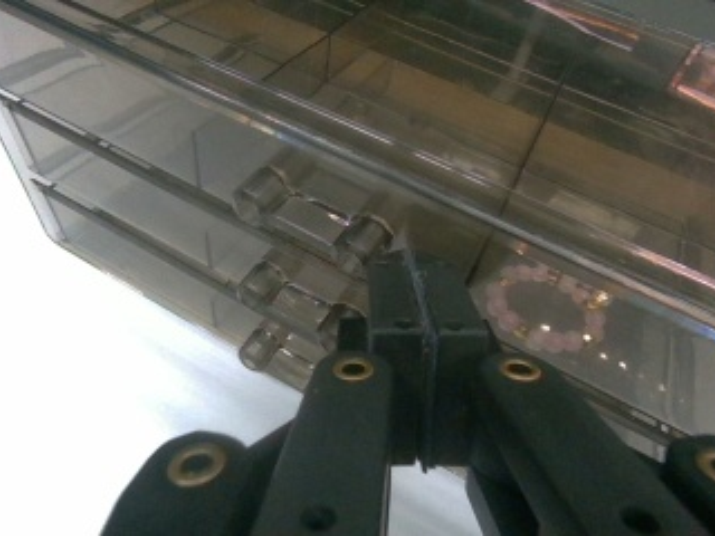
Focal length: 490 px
Locate any drawer handles and estimate the distance from the camera (cm). Format: JSON Answer: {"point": [318, 224], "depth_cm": 10.2}
